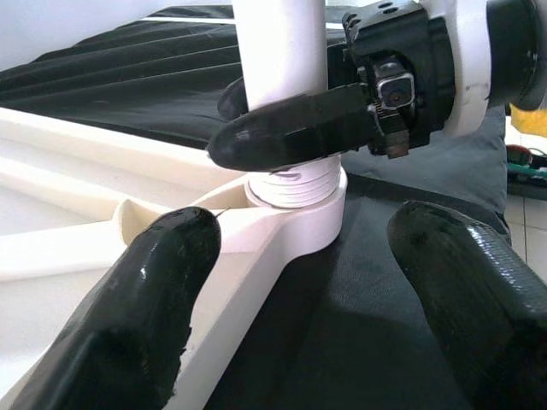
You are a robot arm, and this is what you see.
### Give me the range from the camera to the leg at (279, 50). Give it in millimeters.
About 135 millimeters from the camera.

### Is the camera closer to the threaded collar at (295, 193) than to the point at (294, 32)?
no

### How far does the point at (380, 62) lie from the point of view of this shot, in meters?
About 0.125 meters from the camera.

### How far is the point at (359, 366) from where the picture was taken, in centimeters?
Close to 16.9 centimeters.

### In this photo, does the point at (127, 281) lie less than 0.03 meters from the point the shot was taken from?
no

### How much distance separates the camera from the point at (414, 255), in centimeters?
Close to 8.5 centimeters.

